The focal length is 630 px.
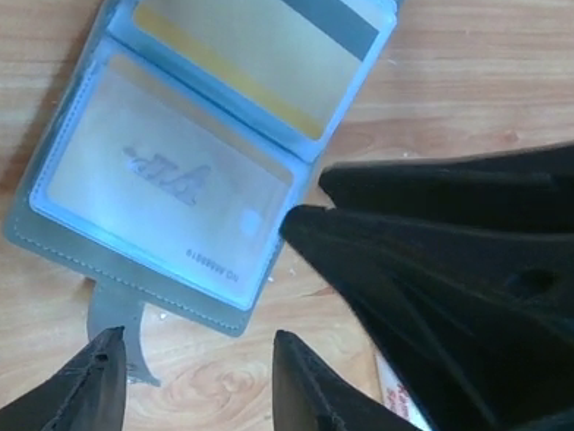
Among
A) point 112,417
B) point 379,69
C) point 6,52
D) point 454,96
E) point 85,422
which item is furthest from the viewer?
point 454,96

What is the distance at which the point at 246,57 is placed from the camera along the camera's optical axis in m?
0.230

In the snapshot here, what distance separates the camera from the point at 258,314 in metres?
0.268

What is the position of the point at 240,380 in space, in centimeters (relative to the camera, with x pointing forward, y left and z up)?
(27.0, 2.0, -7.1)

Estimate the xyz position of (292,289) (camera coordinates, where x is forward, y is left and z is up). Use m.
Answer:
(0.274, -0.001, -0.032)

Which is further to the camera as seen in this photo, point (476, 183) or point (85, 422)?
point (476, 183)

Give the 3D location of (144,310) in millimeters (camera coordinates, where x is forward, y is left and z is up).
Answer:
(240, 56, -37)

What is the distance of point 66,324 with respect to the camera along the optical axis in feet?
0.738

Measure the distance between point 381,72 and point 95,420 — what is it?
211mm

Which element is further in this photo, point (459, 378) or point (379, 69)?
point (379, 69)

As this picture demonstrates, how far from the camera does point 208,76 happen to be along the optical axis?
0.735ft

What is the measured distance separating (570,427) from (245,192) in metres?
0.136

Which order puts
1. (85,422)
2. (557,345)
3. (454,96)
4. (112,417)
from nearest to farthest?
(85,422) < (112,417) < (557,345) < (454,96)

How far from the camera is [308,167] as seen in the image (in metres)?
0.257

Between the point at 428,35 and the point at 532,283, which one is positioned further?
the point at 428,35

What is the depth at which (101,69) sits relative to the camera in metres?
0.203

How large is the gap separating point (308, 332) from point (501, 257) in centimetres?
15.6

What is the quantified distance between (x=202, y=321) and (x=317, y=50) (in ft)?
0.359

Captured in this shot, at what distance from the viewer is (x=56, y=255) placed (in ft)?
0.666

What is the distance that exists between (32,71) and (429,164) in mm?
129

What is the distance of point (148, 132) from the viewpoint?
213mm

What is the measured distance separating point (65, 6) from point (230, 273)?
0.356 ft

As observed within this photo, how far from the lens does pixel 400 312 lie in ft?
0.564
